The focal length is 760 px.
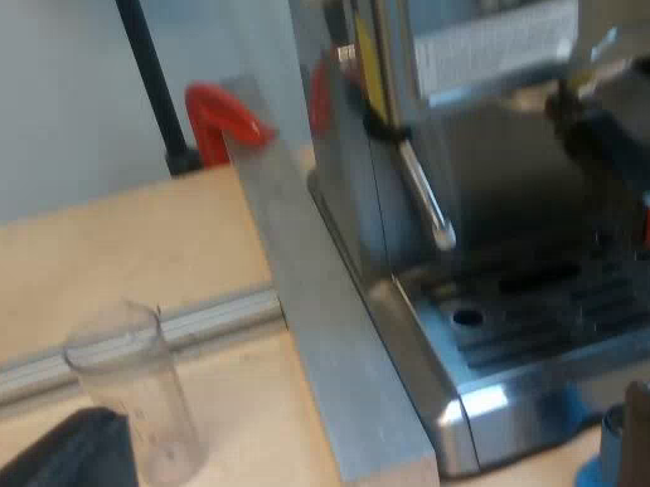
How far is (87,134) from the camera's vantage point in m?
1.197

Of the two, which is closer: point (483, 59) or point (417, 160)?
point (483, 59)

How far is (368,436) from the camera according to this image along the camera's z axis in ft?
1.339

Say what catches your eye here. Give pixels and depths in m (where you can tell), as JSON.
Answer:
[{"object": "glass", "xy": [140, 393]}, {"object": "metal bar", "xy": [329, 361], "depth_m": 0.462}, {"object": "red clamp", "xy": [223, 116], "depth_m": 0.720}, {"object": "drip tray", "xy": [542, 319], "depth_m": 0.447}, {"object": "machine", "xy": [491, 71], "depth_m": 0.316}, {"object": "table", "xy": [76, 273], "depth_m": 0.668}]

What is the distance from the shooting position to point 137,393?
41.2 cm

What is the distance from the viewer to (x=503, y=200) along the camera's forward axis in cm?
49.5

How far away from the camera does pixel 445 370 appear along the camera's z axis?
1.398 ft

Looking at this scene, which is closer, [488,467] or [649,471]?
[649,471]

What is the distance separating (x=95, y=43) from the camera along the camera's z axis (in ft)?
3.710

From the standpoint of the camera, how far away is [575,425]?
16.79 inches

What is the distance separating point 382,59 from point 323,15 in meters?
0.085

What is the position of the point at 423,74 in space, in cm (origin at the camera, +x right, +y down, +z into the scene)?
(4.0, -6.8, 31.0)

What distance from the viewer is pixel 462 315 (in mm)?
463

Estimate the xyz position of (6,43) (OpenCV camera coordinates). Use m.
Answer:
(-0.444, -0.279, 1.107)

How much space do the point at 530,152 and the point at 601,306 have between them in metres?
0.106

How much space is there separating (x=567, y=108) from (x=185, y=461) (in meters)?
0.293

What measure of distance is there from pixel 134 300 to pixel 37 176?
0.682 m

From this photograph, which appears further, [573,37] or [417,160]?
[417,160]
